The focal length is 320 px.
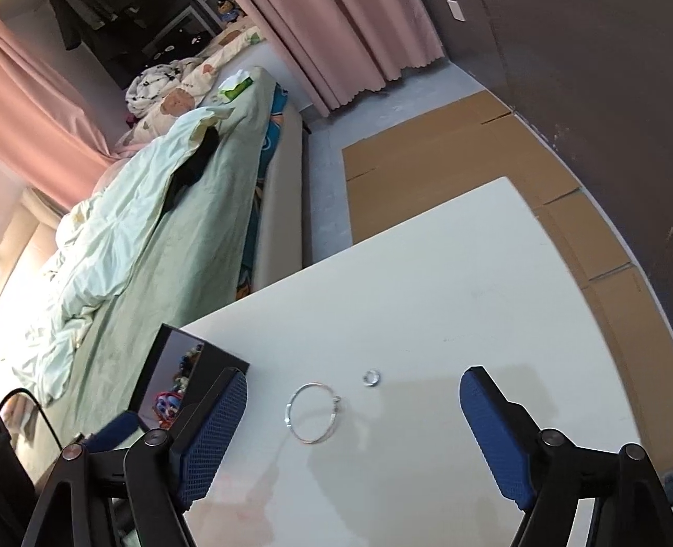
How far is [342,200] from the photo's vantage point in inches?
43.88

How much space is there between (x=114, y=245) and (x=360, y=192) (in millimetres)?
798

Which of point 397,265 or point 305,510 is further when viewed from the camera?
point 397,265

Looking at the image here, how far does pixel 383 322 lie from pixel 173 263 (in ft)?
1.476

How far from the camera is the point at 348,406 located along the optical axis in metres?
0.228

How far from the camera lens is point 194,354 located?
326mm

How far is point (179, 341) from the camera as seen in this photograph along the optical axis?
334 mm

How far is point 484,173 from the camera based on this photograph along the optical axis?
2.772ft

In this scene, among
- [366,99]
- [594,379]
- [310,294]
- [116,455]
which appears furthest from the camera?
[366,99]

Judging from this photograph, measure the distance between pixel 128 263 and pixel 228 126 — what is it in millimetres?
480

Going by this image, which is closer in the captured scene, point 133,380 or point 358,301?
point 358,301

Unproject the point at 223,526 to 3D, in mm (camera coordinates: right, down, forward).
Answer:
(-108, 228, 214)

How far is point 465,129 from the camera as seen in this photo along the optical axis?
987 mm

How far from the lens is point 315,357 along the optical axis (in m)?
0.269

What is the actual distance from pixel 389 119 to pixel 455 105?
0.292 metres

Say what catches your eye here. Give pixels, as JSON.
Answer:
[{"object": "box", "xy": [174, 372]}, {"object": "bangle", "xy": [313, 412]}]

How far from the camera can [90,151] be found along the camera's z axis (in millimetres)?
1404

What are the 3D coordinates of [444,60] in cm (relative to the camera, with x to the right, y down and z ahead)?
(55.1, -113.1, 135.8)
